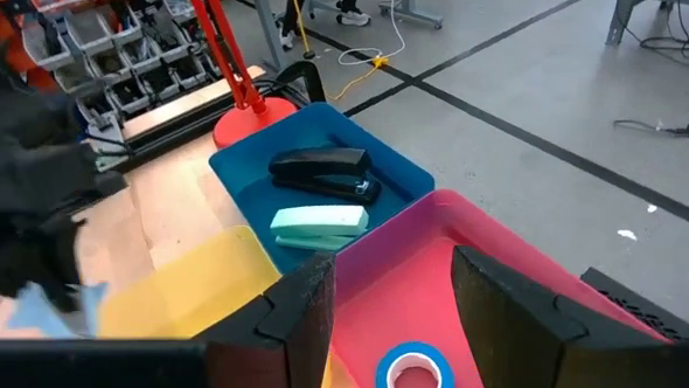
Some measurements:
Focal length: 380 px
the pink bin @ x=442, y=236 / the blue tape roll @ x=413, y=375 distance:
15 centimeters.
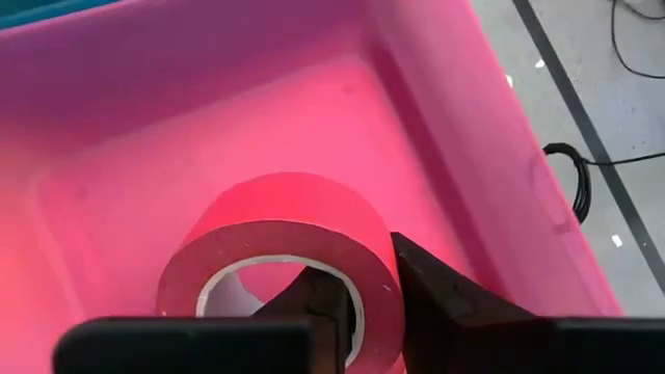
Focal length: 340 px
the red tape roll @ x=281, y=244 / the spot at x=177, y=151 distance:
10 centimeters.
